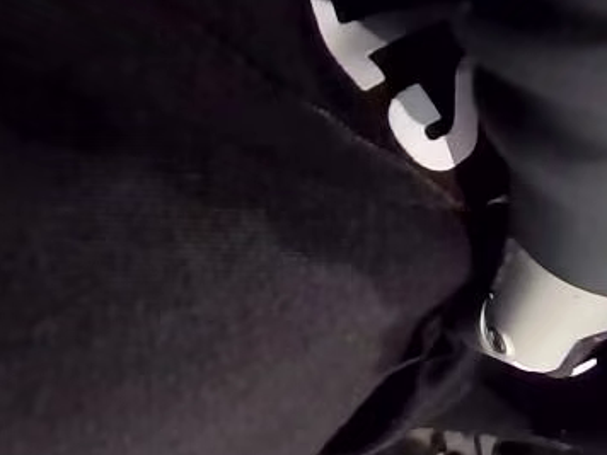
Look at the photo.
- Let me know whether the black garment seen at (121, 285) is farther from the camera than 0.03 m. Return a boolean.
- True
